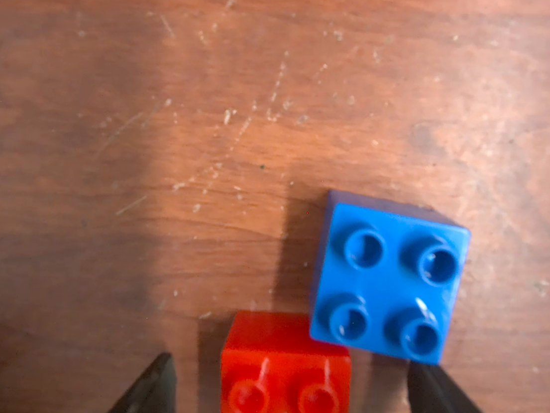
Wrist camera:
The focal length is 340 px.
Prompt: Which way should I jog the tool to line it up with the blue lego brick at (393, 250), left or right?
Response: Right.

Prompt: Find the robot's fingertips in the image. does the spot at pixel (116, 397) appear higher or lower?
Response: Lower.

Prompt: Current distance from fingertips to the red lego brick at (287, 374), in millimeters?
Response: 13 mm.

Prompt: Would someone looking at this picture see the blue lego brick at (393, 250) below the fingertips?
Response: No.

